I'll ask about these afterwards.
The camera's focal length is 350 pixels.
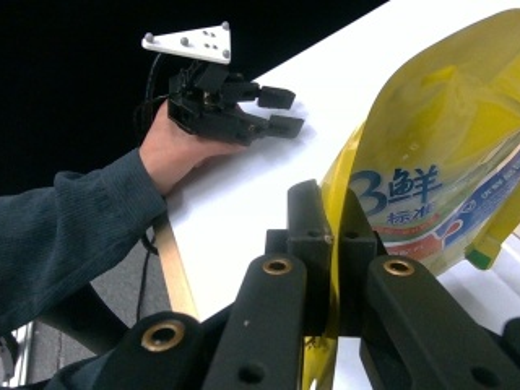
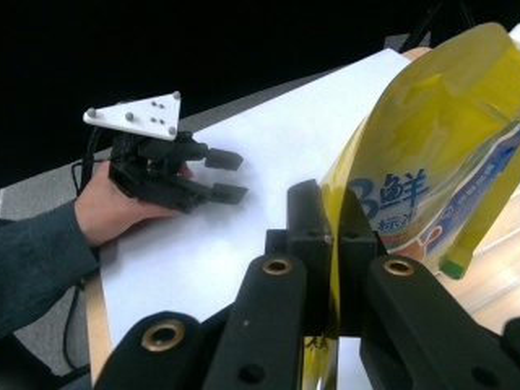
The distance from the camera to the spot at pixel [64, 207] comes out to 37cm.
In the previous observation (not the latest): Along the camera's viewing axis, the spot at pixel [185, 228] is 38cm out.
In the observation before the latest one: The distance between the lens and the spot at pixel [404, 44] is 44cm.
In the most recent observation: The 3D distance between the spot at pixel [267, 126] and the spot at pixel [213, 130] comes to 8cm.
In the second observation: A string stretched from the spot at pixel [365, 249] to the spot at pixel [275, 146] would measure 39cm.
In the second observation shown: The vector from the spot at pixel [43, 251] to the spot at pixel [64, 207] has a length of 5cm.
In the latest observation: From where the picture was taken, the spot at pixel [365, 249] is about 8cm away.
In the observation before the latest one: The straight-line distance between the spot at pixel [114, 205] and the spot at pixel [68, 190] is 5cm.
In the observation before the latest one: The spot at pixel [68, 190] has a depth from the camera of 36cm.
